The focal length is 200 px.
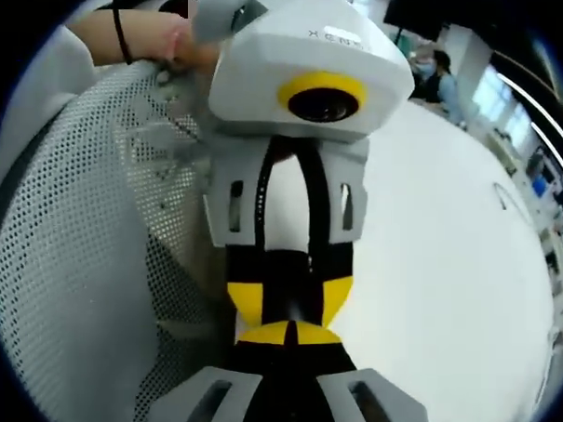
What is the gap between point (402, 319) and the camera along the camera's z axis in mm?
135

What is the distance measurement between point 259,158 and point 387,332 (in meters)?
0.169

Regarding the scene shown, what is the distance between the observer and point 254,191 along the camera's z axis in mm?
99

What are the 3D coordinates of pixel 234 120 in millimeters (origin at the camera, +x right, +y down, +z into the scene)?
(-19, -36, 71)

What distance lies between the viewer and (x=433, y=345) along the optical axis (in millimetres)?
116

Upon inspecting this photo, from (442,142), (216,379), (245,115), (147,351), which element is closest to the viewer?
(216,379)

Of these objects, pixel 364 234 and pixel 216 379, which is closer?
pixel 216 379

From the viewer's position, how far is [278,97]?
2.08 inches

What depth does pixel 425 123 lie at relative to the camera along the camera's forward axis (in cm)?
43.9

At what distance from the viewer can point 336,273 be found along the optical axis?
11.2cm

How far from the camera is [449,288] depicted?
15.2 cm

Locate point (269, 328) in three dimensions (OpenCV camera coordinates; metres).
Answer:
(-0.007, 0.061, 0.089)

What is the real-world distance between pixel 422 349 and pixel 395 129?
404mm

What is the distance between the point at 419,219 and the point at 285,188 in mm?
173

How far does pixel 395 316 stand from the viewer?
0.137 meters

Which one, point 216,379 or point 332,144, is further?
point 332,144

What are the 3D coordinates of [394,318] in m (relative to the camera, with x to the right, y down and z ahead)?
(0.101, 0.095, 0.136)

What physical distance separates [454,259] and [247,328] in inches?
10.06

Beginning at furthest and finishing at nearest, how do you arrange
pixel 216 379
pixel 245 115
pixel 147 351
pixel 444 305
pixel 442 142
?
pixel 442 142 → pixel 444 305 → pixel 147 351 → pixel 245 115 → pixel 216 379

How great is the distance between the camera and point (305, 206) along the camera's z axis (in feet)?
0.654

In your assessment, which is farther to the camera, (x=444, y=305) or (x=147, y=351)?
(x=444, y=305)

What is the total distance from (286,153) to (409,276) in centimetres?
16.7

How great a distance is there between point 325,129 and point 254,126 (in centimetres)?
3.1
